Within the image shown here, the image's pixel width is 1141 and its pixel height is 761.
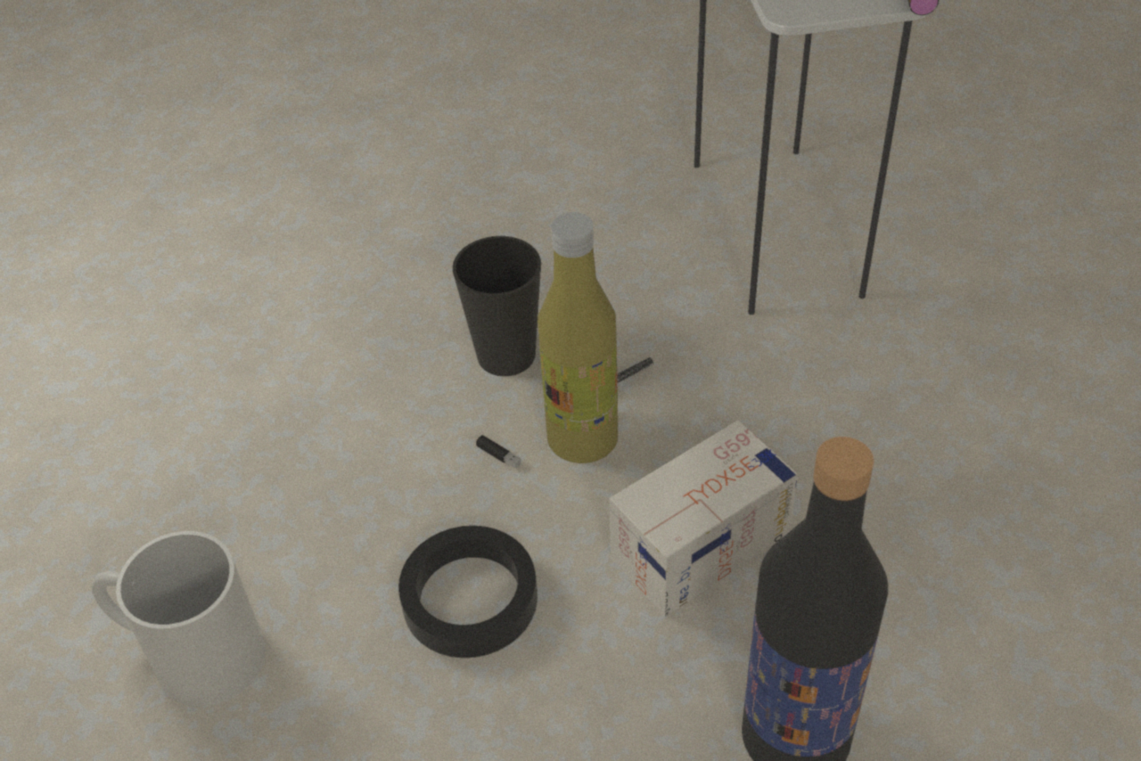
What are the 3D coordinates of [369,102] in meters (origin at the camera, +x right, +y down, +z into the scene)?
(-0.219, -0.303, 1.452)

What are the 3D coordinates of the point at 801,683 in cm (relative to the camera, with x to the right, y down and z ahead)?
(14.0, 18.4, 80.6)

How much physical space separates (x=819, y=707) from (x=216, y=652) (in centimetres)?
41.0

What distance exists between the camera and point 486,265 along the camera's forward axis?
114.4 cm

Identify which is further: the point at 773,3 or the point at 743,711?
the point at 773,3

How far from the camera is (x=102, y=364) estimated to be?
3.923ft

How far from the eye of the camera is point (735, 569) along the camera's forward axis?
1019 mm

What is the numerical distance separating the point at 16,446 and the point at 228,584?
0.342 m

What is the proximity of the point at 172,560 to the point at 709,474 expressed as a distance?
393mm

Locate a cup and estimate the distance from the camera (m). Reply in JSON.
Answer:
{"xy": [500, 314], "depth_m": 1.098}

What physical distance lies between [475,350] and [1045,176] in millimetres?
603

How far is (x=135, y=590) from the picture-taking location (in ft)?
3.060

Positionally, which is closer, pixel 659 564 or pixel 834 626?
pixel 834 626

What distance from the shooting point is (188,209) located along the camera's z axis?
52.74 inches

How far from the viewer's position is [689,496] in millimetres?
972

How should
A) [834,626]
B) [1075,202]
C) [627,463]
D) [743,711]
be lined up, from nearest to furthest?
[834,626], [743,711], [627,463], [1075,202]

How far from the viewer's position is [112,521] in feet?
3.526

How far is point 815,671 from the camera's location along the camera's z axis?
79.2cm
